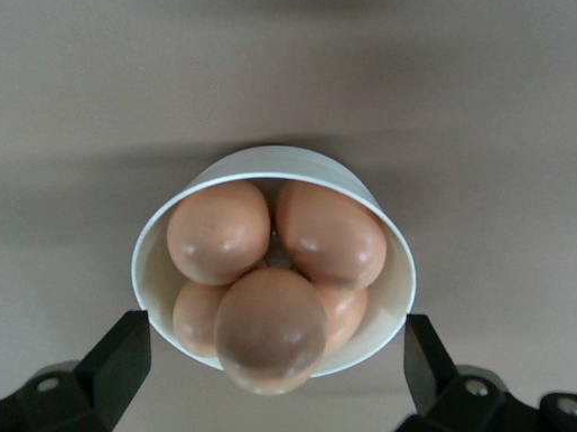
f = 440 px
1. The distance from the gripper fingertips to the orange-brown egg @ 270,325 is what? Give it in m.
0.012 meters.
